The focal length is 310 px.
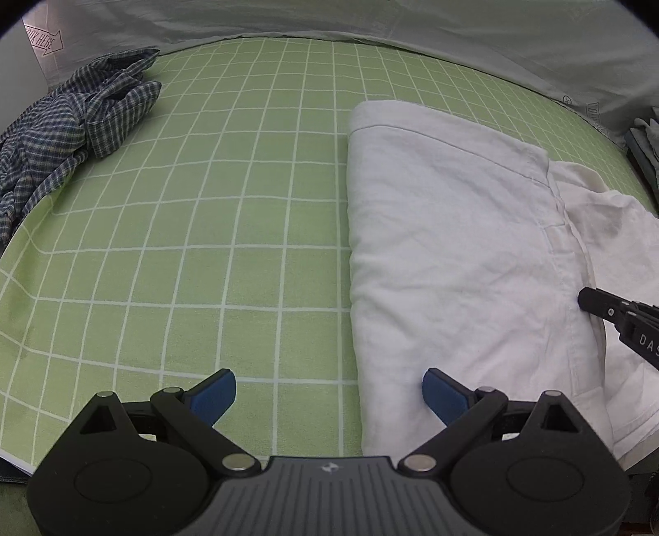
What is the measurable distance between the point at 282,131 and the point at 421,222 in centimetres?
17.3

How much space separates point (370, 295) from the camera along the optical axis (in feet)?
0.582

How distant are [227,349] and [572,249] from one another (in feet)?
1.035

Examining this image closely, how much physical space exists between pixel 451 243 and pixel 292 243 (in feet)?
0.370

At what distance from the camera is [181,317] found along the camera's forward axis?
19.0 centimetres

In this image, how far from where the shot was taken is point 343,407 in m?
0.174

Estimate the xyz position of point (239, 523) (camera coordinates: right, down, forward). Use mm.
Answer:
(-16, 39, 42)

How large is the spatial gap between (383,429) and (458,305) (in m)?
0.096

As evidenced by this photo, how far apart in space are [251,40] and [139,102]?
0.894 ft

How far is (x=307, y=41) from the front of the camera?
384 mm

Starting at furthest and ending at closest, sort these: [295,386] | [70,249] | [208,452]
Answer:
[70,249]
[295,386]
[208,452]

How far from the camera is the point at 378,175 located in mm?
205

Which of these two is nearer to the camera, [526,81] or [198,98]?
[198,98]

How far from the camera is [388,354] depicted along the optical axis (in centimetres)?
16.2

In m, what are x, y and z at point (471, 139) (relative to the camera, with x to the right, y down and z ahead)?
(0.128, -0.143, 0.227)

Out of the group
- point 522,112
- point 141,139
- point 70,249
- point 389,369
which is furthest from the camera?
point 522,112

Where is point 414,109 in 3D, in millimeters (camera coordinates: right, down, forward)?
(76, -167, 226)

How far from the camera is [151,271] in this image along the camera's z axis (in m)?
0.201

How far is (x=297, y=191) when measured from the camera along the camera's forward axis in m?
0.237

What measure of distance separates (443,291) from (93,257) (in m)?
0.275

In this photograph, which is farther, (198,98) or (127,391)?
(198,98)

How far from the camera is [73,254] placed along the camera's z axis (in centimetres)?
20.0

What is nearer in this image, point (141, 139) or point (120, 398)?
point (120, 398)
